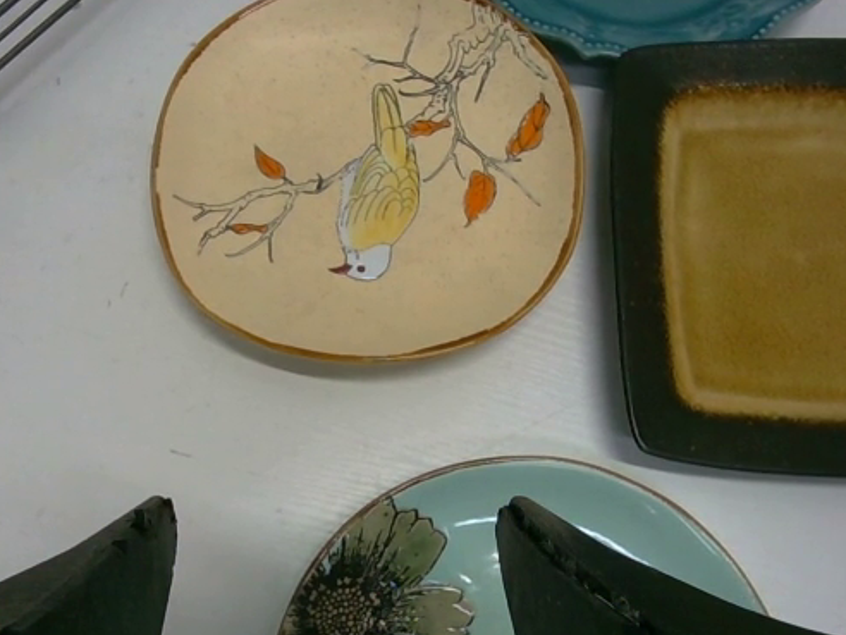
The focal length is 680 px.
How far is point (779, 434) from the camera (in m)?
0.27
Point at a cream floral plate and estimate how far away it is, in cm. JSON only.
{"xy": [367, 154], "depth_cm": 33.1}
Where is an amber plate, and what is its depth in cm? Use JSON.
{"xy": [750, 143], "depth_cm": 30.9}
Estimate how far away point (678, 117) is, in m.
0.31
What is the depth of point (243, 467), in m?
0.30
